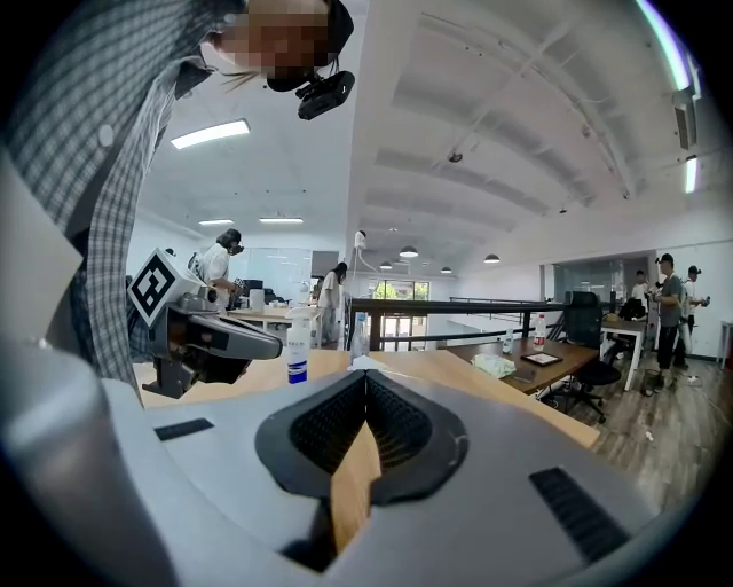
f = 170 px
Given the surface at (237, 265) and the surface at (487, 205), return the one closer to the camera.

the surface at (487, 205)

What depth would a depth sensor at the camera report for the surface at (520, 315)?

4.65 m

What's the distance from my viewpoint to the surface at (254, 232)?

5.07 m

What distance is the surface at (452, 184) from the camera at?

3.48 m

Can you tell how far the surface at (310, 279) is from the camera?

5.28 m

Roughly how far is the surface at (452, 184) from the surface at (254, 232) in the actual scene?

6.02 m

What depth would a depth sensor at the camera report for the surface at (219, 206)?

4.23 m

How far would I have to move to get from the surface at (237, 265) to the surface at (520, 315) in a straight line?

9.51 m

